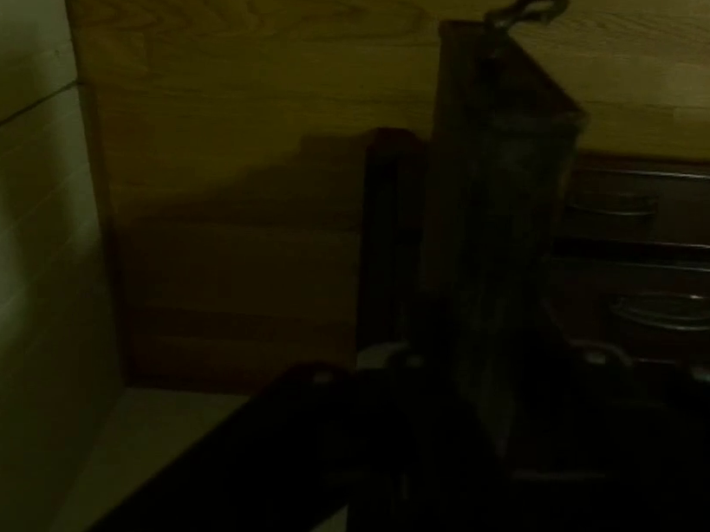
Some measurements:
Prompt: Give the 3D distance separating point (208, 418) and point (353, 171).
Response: About 53 cm apart.

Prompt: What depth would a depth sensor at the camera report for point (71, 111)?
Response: Depth: 90 cm.

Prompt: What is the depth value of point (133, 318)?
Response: Roughly 112 cm.

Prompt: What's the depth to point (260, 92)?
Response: Approximately 90 cm.

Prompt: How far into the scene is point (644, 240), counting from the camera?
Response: 61 cm from the camera.

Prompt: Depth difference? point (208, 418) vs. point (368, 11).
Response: The gap is 32 cm.

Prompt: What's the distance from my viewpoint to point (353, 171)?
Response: 95 cm, roughly.

